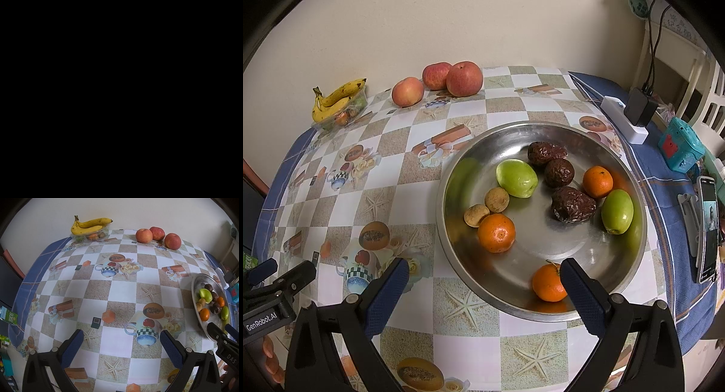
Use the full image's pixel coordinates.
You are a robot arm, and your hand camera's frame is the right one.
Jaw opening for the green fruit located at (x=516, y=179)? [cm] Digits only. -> 5
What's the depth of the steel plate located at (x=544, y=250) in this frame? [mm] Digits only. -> 181
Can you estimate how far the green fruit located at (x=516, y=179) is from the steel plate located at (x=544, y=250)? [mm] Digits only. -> 80
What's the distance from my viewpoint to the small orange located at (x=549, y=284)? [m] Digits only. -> 0.14
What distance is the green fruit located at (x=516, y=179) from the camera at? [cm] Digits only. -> 19
